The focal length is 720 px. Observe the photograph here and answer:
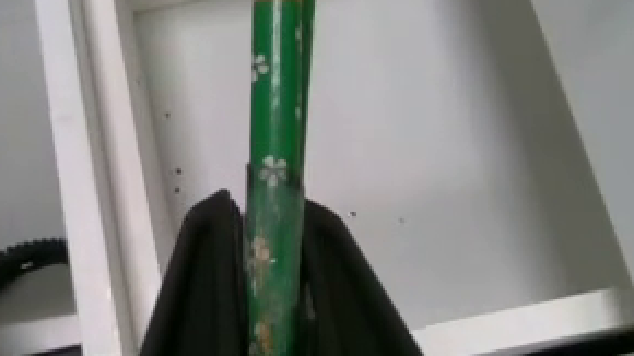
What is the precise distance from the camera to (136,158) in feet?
1.21

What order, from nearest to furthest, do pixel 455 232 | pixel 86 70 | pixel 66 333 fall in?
pixel 86 70 < pixel 455 232 < pixel 66 333

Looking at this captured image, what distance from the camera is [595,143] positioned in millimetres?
322

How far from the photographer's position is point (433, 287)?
0.49 meters

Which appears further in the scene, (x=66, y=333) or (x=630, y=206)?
(x=66, y=333)

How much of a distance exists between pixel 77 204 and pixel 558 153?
0.34 metres

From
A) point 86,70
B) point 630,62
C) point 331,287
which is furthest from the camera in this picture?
point 86,70

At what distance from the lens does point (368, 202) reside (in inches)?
19.97

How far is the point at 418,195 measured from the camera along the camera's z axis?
51.1 cm

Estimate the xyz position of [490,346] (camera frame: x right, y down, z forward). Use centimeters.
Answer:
(7.9, 7.9, 34.0)

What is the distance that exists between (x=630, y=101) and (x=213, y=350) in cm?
24.5

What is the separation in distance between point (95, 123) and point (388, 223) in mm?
223

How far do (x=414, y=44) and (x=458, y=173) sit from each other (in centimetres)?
10.4

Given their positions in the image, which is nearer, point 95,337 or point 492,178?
point 95,337

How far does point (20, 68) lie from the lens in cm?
93.8

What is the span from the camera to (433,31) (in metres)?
0.55

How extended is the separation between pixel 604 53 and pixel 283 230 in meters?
0.24

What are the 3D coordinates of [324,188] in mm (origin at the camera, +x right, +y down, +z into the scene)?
(3, 9, 508)

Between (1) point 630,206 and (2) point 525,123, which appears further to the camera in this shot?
(2) point 525,123

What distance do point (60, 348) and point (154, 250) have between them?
31.9 cm

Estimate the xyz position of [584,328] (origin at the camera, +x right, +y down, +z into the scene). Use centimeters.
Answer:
(12.3, 7.1, 34.6)

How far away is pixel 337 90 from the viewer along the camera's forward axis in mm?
534

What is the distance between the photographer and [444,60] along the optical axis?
0.55m
